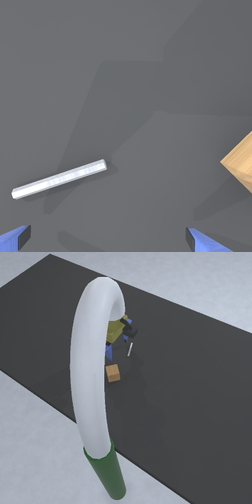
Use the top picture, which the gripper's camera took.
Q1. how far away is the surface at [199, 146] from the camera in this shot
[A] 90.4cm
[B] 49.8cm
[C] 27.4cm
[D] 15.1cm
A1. D

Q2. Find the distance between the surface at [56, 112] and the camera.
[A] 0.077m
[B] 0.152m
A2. B

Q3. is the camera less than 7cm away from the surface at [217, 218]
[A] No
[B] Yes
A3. A

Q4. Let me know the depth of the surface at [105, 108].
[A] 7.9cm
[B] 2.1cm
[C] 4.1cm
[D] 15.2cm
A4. D

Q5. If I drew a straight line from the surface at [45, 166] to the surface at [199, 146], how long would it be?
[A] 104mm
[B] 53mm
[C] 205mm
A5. A

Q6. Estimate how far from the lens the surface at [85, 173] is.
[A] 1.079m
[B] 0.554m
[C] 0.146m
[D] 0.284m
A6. C

